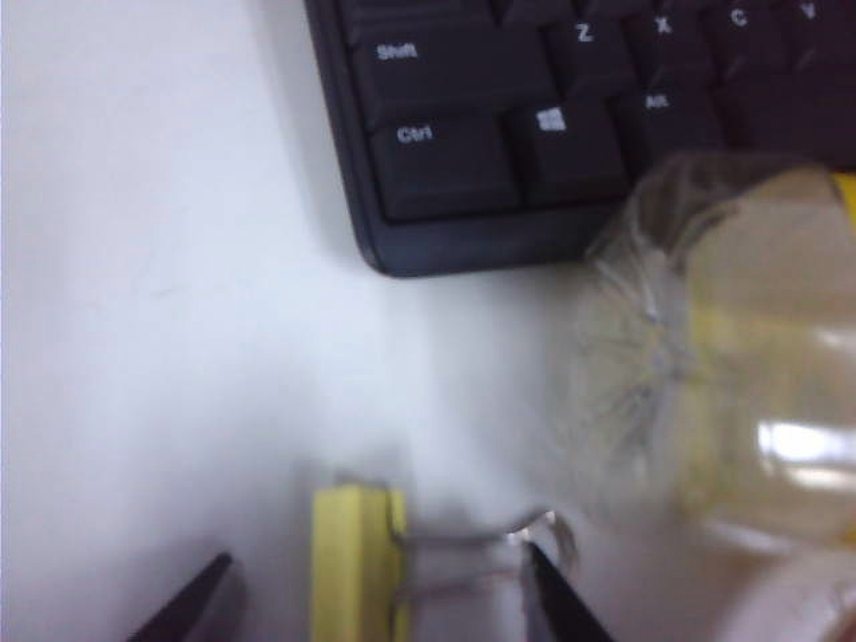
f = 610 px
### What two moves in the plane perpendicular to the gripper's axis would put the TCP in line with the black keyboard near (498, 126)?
Go 0.020 m to the right and 0.054 m up.

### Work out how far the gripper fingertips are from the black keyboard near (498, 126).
0.085 m from the fingertips.

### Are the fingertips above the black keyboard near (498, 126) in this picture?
No.

